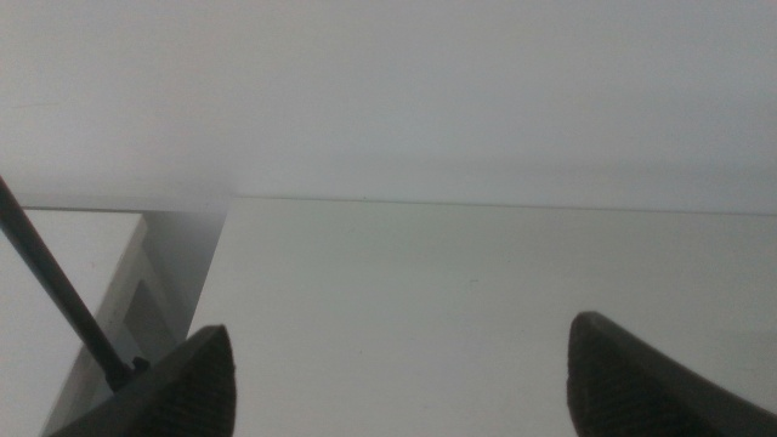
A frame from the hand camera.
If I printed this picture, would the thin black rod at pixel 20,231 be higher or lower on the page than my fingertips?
higher

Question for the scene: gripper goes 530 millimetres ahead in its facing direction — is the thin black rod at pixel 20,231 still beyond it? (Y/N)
N

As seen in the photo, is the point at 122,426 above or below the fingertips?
below

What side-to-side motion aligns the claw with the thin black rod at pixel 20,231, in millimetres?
left: 244 millimetres

